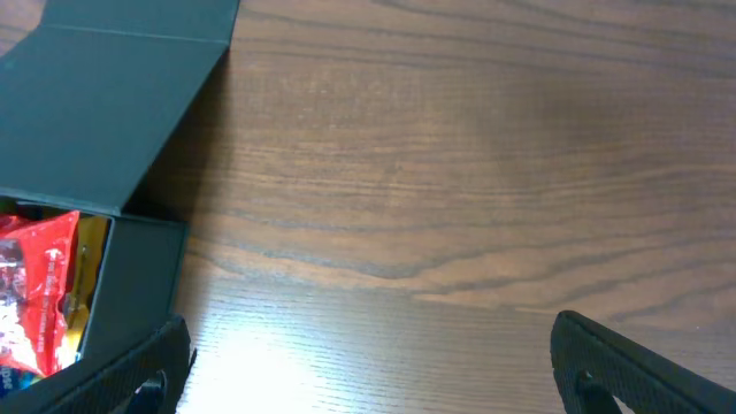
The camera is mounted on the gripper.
> At what distance from the camera does the spot at (100, 175) appear, in cm? No need to be exact.
26cm, roughly.
> From where this photo was taken, how far away is the spot at (482, 177), in cm? No need to be exact.
I'd estimate 30cm.
> What is the range offset of the spot at (56, 115) behind the spot at (128, 222), in cm? No need to be exact.
Roughly 4cm farther from the camera.
> Find the distance between the spot at (36, 344) and the camera. Answer in cm. No need to be exact.
Its depth is about 24cm.
> What's the distance to the spot at (48, 334) from the camera position, in cm? No need to be exact.
Somewhere near 24cm.
> Please determine how far apart the spot at (48, 334) and the spot at (179, 113) are. Answer in cm. No need to be exact.
Best guess: 17cm.
